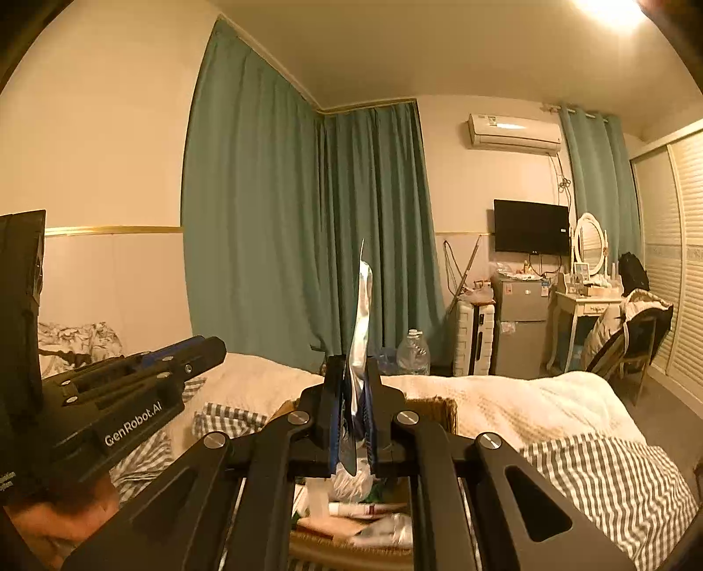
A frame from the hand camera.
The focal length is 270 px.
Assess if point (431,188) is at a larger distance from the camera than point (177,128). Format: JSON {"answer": true}
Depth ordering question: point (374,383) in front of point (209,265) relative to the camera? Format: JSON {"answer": true}
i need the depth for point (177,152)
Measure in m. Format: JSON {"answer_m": 0.813}
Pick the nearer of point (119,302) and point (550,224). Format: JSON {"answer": "point (119,302)"}
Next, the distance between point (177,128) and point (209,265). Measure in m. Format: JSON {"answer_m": 0.630}
